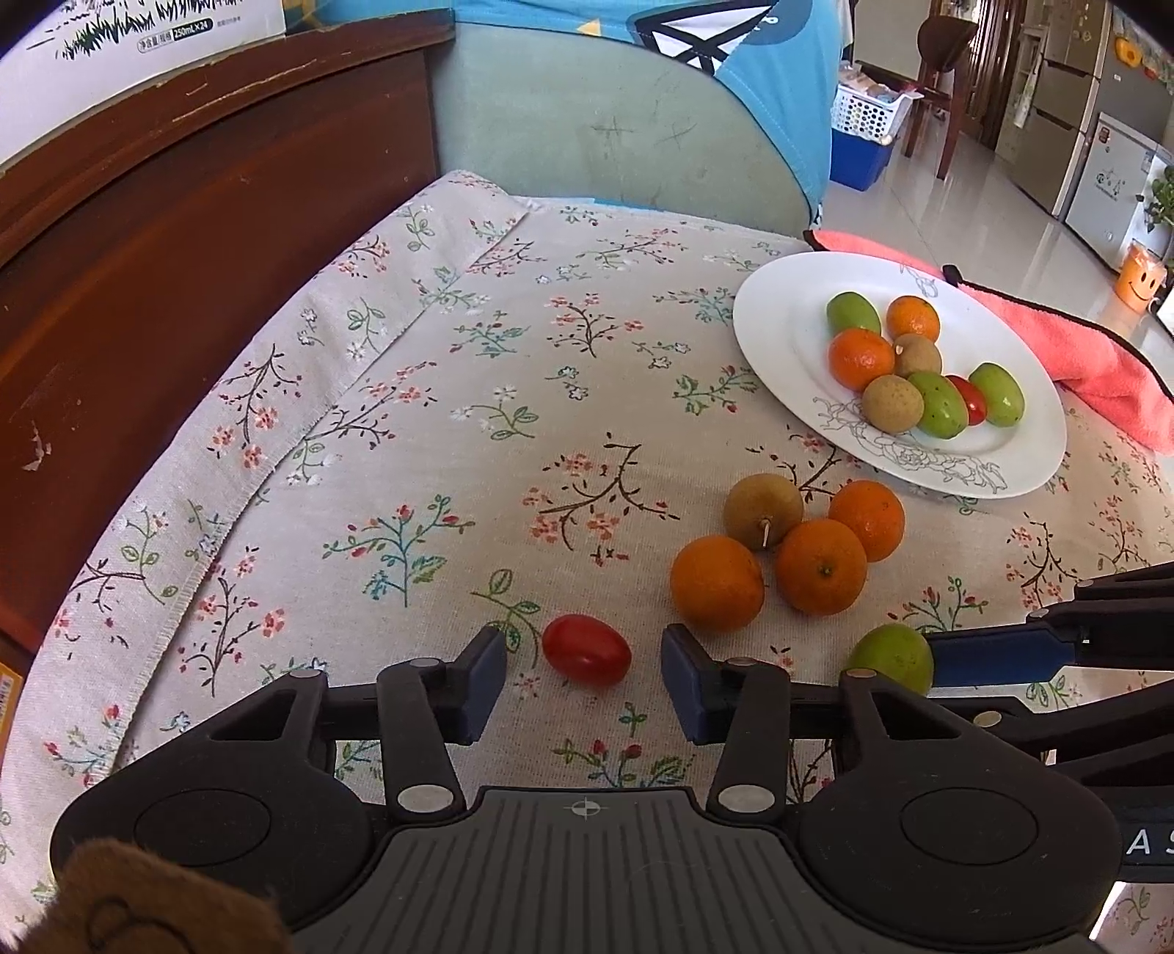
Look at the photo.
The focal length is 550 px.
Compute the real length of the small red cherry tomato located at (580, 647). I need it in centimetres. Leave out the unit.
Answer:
2.8
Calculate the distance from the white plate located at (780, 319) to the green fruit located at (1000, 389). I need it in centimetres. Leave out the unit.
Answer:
13.0
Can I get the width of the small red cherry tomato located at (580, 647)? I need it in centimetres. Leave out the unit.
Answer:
2.0
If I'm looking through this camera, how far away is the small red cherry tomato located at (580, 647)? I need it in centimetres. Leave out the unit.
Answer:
15.9
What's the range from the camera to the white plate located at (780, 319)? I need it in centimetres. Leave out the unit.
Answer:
28.1
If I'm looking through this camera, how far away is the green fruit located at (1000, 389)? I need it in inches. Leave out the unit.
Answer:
8.7
